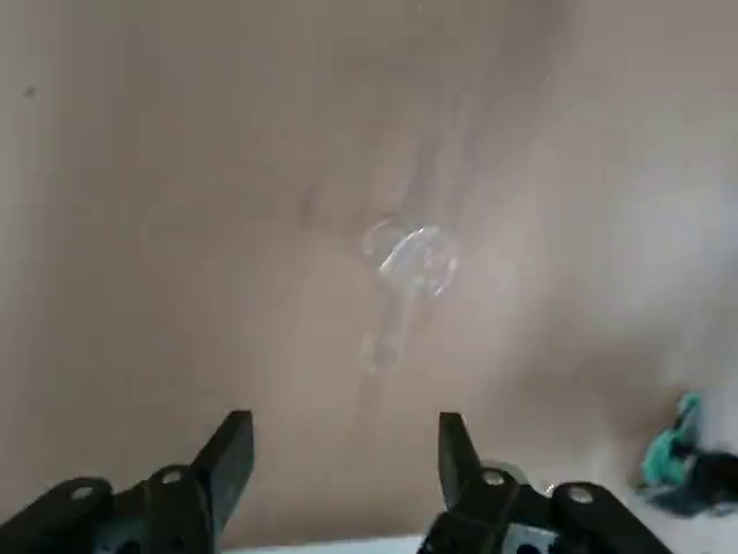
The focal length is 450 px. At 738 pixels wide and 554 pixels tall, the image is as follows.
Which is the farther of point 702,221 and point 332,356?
point 702,221

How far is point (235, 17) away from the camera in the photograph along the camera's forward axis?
0.877 ft

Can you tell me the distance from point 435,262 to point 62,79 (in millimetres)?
275

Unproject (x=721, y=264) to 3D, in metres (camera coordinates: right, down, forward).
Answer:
(0.398, -0.021, 0.503)

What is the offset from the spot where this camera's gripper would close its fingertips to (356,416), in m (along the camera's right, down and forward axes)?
(-0.004, 0.066, 0.238)

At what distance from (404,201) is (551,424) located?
0.314 m

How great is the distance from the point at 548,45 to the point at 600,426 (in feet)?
1.364

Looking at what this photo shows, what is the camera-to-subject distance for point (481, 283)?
0.394 m

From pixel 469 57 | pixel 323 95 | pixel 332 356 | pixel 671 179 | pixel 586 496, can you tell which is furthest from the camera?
pixel 671 179

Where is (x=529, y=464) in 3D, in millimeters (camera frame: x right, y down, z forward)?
(178, 203, 499)

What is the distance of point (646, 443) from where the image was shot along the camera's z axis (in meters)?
0.569

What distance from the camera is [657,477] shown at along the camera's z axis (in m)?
0.541

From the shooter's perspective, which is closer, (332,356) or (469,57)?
(469,57)

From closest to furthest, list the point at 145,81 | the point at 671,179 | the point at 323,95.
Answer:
1. the point at 145,81
2. the point at 323,95
3. the point at 671,179

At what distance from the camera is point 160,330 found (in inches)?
12.25

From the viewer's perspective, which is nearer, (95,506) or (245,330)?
(95,506)

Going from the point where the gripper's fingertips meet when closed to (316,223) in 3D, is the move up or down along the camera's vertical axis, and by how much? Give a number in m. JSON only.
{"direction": "up", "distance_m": 0.094}

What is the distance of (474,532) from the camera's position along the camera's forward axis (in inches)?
3.05

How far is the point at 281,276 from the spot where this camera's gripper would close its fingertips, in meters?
0.191

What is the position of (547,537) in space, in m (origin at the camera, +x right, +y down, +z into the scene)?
(0.037, 0.053, 0.092)

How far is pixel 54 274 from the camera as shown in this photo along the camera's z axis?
0.909 feet

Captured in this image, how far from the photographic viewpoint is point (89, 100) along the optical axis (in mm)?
255

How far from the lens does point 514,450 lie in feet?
1.582

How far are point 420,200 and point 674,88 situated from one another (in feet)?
0.871

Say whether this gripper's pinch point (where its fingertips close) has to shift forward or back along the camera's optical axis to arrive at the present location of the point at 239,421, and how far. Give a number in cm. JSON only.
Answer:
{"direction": "back", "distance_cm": 2.1}

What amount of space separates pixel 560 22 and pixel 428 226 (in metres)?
0.186

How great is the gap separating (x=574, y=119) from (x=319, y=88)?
219 millimetres
